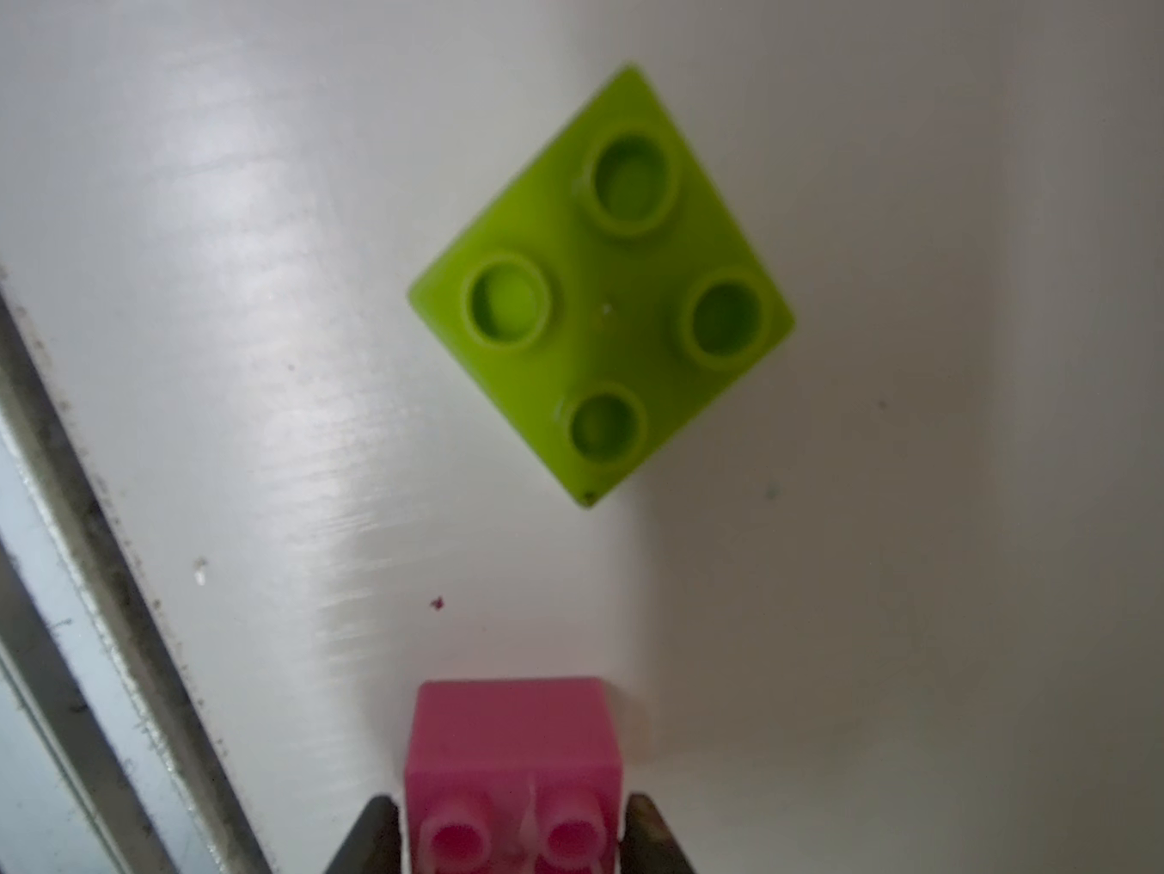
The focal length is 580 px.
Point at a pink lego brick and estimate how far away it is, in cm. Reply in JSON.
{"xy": [514, 754], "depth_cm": 8.6}
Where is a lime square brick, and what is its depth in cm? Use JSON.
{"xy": [600, 298], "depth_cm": 6.9}
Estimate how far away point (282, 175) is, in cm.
7.6
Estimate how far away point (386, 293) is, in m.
0.08
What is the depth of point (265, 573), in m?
0.09
